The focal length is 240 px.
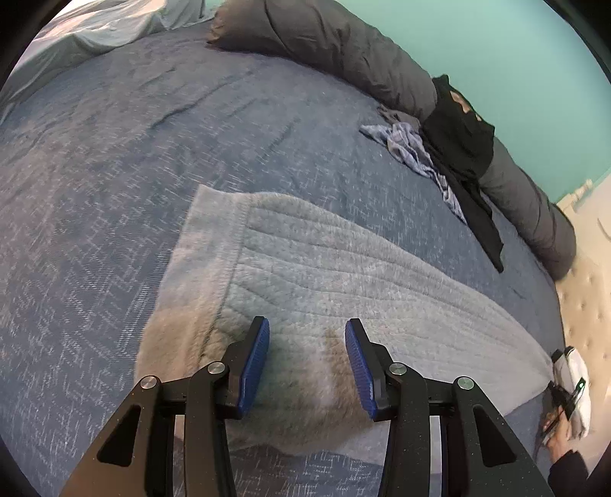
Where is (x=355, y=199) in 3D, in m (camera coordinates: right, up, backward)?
(0.059, 0.074, -0.276)

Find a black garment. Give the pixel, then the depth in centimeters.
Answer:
(462, 152), 48.6 centimeters

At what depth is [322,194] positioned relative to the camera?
0.256 m

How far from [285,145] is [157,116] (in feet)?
0.586

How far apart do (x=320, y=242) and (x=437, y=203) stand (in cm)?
31.6

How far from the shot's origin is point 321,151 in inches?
11.69

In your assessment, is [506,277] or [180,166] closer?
[180,166]

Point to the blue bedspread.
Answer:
(114, 152)

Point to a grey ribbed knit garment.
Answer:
(325, 275)

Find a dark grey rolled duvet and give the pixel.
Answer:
(343, 50)

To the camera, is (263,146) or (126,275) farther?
(263,146)

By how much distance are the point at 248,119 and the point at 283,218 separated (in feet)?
0.637

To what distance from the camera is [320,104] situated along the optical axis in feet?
1.236

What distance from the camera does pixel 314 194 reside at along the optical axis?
0.251 meters

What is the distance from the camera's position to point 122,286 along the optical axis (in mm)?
130

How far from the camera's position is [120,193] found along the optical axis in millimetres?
156

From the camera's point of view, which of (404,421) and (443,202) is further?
(443,202)

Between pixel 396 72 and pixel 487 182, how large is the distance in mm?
443

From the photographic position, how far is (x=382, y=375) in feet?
0.244

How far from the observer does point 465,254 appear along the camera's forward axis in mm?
352

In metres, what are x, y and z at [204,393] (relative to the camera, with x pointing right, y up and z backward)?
(-0.033, -0.043, -0.061)
